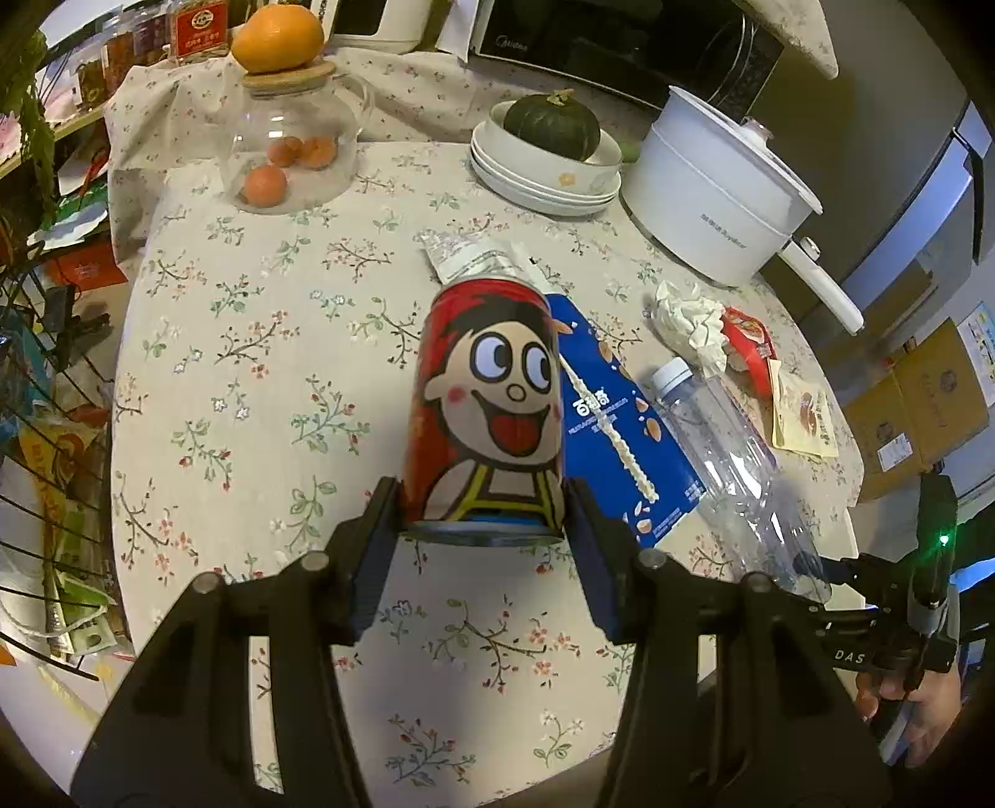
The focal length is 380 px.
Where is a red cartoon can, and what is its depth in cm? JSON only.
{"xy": [485, 427], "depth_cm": 9.7}
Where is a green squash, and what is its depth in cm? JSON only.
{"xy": [558, 124], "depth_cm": 29.5}
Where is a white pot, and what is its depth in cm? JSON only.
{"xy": [706, 186], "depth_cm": 30.0}
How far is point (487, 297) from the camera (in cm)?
11.9
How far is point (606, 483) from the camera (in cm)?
20.4
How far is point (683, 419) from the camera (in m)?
0.26
